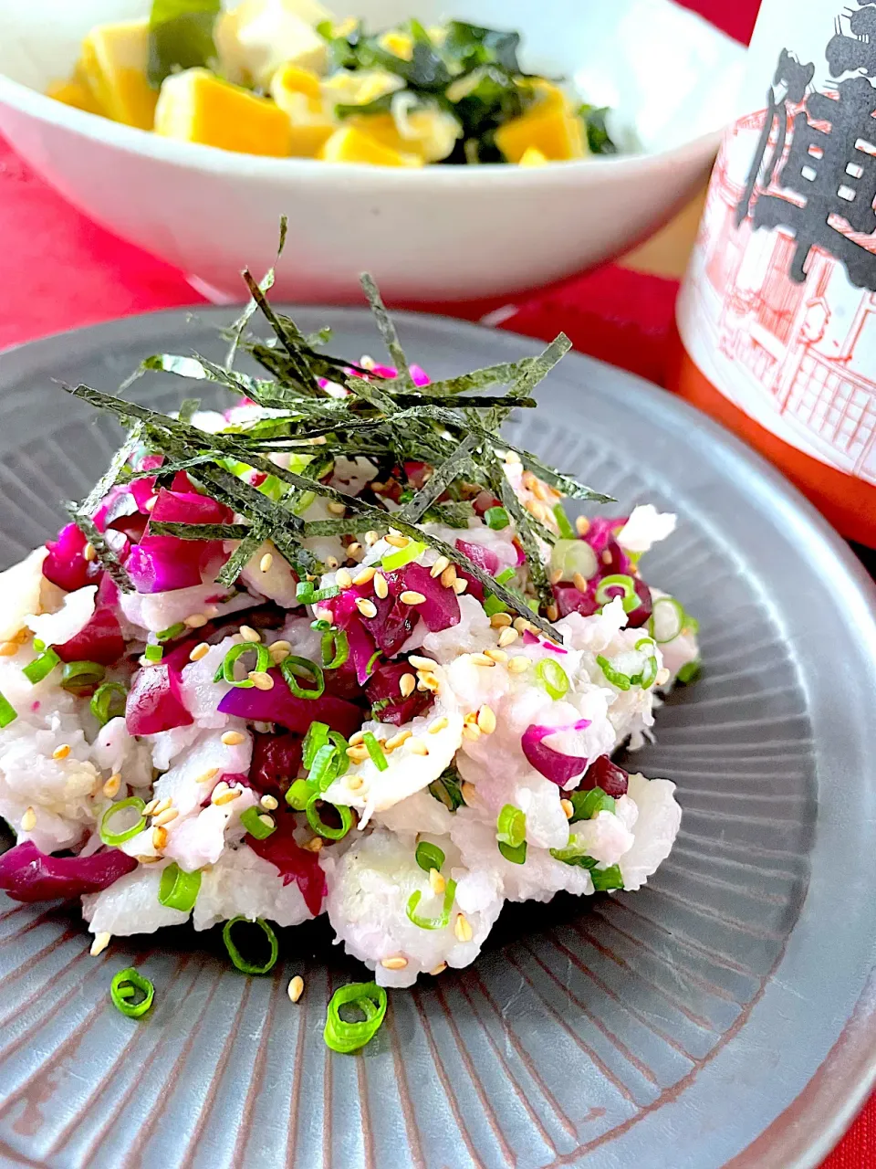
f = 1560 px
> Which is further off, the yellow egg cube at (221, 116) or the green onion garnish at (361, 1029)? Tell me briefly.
That's the yellow egg cube.
